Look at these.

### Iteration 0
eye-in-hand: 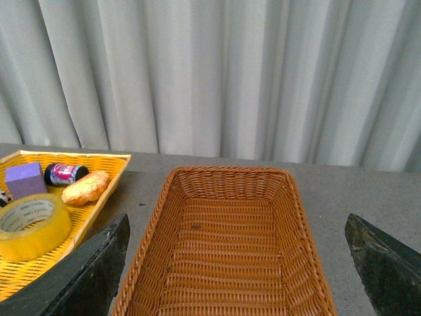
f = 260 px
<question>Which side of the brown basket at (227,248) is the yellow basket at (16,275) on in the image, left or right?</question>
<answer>left</answer>
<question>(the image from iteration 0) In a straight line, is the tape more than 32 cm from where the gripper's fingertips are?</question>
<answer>Yes.</answer>

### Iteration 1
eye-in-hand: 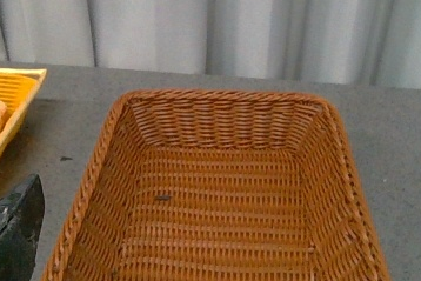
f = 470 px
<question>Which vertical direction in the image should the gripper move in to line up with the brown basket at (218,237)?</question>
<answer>down</answer>
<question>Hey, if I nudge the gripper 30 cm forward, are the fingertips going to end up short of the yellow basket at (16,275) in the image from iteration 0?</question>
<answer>No.</answer>
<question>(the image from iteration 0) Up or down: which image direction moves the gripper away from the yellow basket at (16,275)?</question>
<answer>up</answer>
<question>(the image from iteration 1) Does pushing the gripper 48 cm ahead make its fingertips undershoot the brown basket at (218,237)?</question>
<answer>No.</answer>
